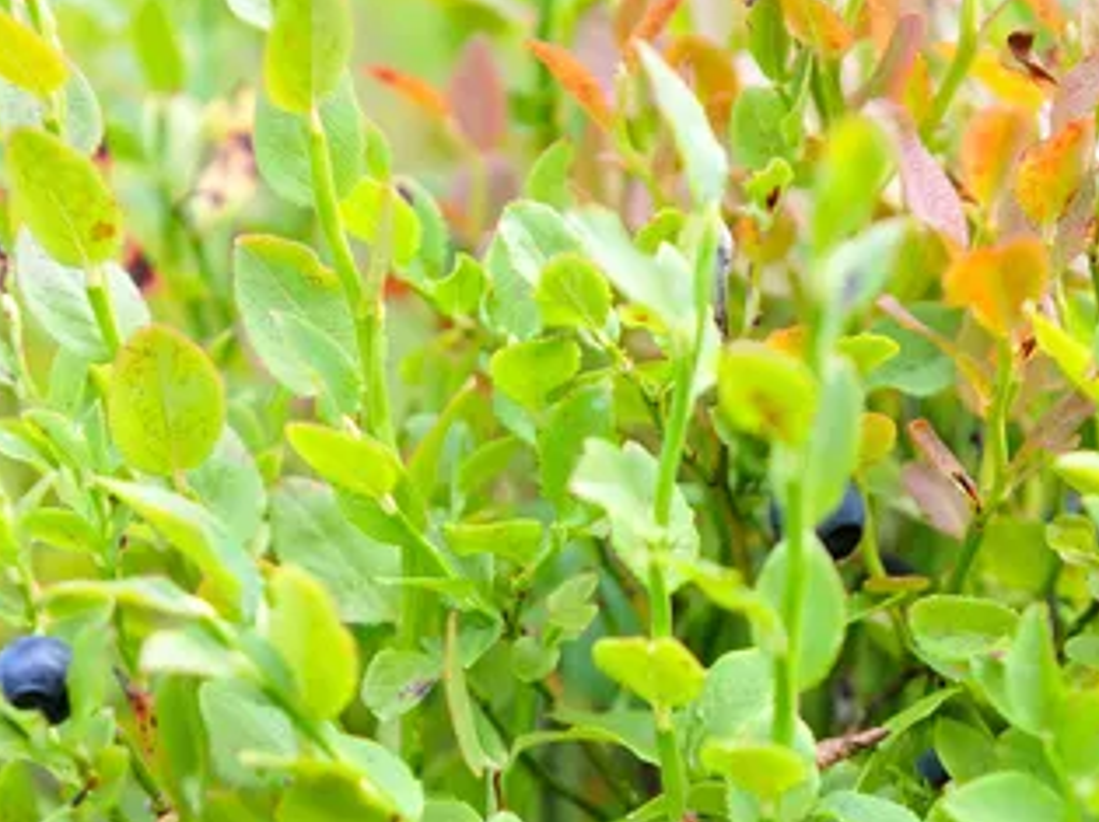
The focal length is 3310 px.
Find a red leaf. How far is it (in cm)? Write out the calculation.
Position in the image: (925, 183)
Endpoints: (890, 106), (960, 250)
Size in the image = sqrt((960 - 890)^2 + (250 - 106)^2) = 160 px
Physical size: about 1.5 cm
Distance from the camera = focal length * physical size / size in the image = 3310 * 1.5 / 160 = 31.0 cm
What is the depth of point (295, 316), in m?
0.313
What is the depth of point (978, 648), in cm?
31.0
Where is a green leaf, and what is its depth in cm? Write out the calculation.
Position in the image: (299, 320)
Endpoints: (253, 239), (348, 411)
Size in the image = sqrt((348 - 253)^2 + (411 - 239)^2) = 196 px
Physical size: about 1.9 cm
Distance from the camera = focal length * physical size / size in the image = 3310 * 1.9 / 196 = 32.1 cm
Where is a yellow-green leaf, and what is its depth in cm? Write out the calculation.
Position in the image: (166, 404)
Endpoints: (155, 327), (173, 473)
Size in the image = sqrt((173 - 155)^2 + (473 - 327)^2) = 147 px
Physical size: about 1.4 cm
Distance from the camera = focal length * physical size / size in the image = 3310 * 1.4 / 147 = 31.5 cm
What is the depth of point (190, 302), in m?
0.393
